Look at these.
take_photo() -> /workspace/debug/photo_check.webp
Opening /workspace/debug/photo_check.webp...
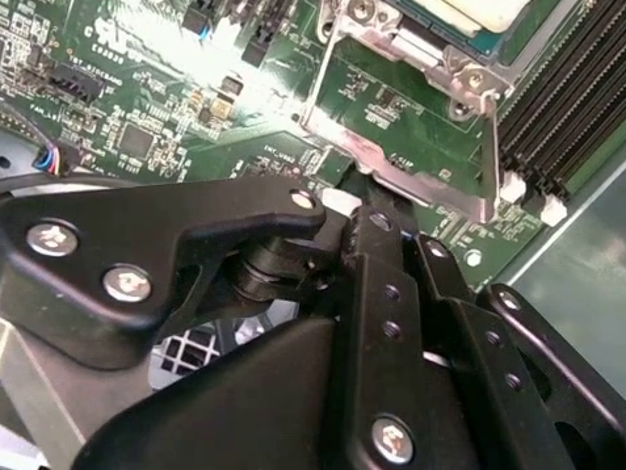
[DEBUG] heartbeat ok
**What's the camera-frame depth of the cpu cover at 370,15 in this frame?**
Around 166mm

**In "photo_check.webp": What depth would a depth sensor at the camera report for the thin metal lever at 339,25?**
Around 170mm

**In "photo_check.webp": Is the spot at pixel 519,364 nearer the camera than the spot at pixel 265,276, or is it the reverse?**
The spot at pixel 519,364

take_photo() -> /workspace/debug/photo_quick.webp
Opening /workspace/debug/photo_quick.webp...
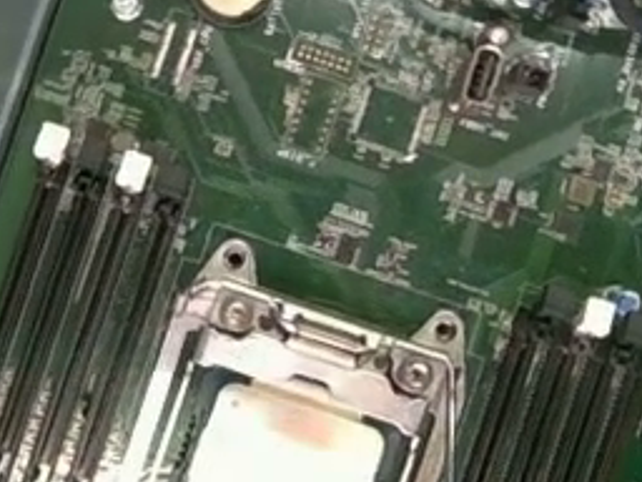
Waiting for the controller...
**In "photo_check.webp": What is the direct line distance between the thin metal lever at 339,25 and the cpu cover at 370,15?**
Around 11mm

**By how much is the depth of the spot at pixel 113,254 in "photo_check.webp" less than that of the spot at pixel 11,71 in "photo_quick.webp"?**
160mm

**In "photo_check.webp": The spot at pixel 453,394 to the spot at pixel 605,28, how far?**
Around 148mm

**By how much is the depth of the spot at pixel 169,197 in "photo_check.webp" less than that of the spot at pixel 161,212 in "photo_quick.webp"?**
147mm

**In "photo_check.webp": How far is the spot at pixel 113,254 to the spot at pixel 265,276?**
Around 41mm

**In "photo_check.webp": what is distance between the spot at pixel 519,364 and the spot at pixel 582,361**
Around 27mm

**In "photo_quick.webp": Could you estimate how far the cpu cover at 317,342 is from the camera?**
Around 246mm

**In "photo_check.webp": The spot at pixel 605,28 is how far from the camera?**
Around 168mm

